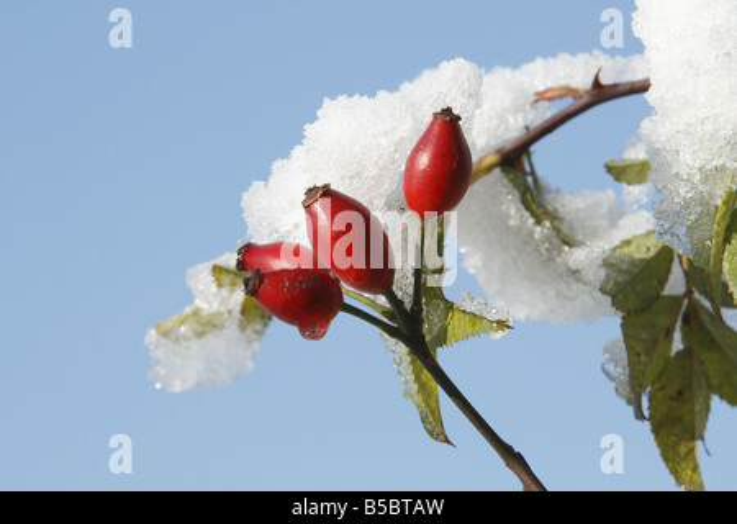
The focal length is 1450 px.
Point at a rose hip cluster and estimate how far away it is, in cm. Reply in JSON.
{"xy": [352, 236], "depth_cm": 21.6}
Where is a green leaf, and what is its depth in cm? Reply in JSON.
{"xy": [438, 333], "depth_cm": 23.0}
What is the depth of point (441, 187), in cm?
22.2
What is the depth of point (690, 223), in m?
0.23
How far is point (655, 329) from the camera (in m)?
0.27
